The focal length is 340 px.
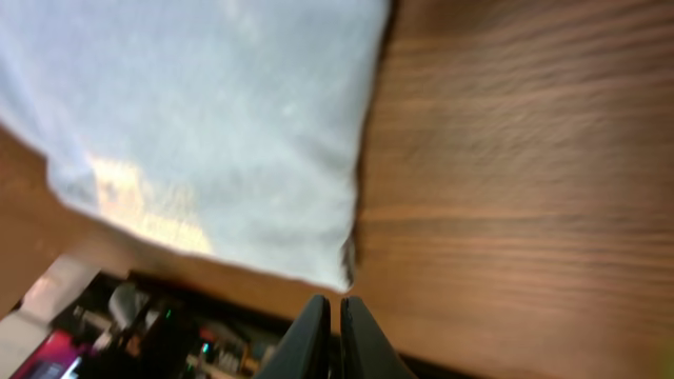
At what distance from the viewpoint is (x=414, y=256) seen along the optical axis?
0.180 m

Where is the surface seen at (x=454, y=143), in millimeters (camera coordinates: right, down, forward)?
(42, -15, 119)

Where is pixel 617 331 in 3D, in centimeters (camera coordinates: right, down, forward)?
(13.2, 6.7, 15.7)

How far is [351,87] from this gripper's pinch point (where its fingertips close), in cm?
7.3

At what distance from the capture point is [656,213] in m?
0.107

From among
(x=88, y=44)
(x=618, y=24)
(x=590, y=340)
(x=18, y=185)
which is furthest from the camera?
(x=18, y=185)

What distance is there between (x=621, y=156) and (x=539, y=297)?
91mm

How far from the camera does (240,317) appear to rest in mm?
414

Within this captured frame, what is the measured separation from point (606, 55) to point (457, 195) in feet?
0.217

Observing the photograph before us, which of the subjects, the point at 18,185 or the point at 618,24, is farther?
the point at 18,185

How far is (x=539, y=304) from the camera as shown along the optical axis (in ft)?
0.548

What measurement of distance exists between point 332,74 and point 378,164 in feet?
0.141

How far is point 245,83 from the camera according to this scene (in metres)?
0.131

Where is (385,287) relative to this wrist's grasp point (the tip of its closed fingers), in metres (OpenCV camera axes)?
(0.034, 0.030, 0.126)

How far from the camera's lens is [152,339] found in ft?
1.396

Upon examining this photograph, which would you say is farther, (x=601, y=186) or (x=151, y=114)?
(x=151, y=114)

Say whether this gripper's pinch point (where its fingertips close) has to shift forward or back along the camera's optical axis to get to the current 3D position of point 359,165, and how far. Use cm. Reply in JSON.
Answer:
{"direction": "forward", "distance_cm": 5.2}

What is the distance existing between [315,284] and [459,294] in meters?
0.114

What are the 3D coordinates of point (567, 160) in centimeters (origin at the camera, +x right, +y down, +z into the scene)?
(7.3, -0.9, 10.6)

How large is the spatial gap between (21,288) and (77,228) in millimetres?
475

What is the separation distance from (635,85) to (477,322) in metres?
0.161

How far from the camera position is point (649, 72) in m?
0.081

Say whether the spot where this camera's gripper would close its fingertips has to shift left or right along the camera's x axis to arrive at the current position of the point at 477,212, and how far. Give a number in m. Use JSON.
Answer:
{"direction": "right", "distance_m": 0.058}

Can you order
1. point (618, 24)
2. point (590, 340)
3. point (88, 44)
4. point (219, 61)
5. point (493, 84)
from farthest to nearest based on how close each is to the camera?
point (590, 340) → point (88, 44) → point (219, 61) → point (493, 84) → point (618, 24)

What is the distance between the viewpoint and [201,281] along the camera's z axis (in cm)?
40.4

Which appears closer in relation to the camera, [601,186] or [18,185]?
[601,186]

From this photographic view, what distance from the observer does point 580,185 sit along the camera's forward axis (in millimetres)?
111
